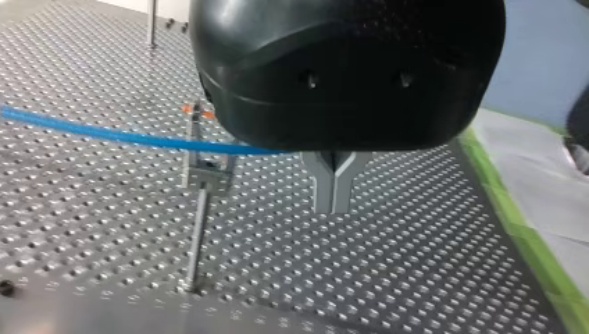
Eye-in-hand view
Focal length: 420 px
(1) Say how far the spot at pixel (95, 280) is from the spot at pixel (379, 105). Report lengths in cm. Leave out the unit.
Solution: 32.3
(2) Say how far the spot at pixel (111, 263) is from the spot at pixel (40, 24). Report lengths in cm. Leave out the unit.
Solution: 51.6
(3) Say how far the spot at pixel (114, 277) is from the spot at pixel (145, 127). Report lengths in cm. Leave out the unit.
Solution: 23.6
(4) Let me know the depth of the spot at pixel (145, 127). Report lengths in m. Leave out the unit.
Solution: 0.524
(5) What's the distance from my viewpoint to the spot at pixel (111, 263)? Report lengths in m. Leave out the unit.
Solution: 0.351
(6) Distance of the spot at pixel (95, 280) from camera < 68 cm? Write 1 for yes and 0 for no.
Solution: 1
